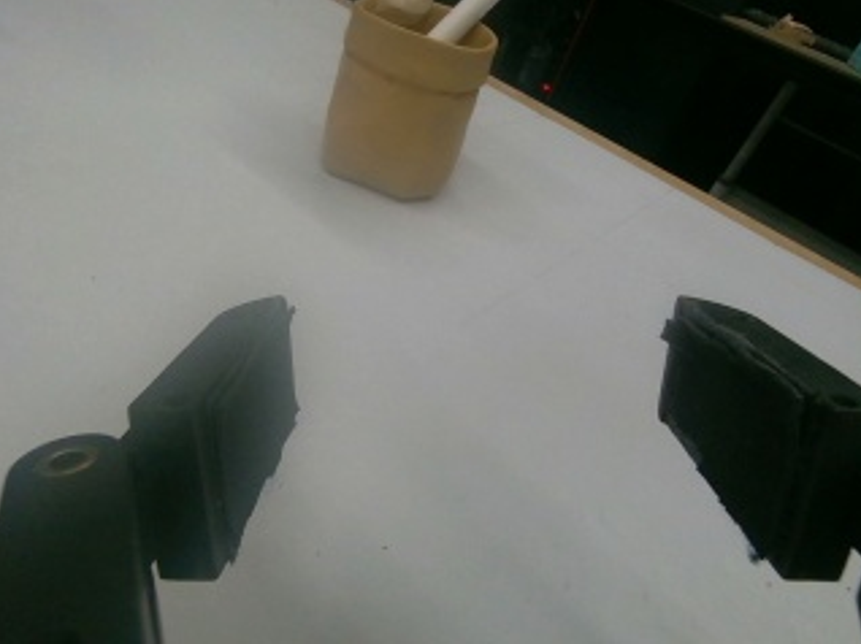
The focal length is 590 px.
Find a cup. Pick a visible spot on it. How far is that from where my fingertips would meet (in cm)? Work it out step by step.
Where the fingertips would meet: at (478, 353), depth: about 11.2 cm
Cup: at (402, 109), depth: about 25.8 cm
Ahead = object depth - fingertip depth = 25.8 - 11.2 = 14.6 cm
Right of the fingertips: about -2.2 cm
Down from the fingertips: about -9.8 cm
Distance = sqrt(ahead^2 + right^2 + down^2) = sqrt(14.6^2 + (-2.2)^2 + (-9.8)^2) = 17.7 cm
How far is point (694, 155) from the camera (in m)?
1.60
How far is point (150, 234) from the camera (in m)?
0.21
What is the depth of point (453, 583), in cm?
14.5
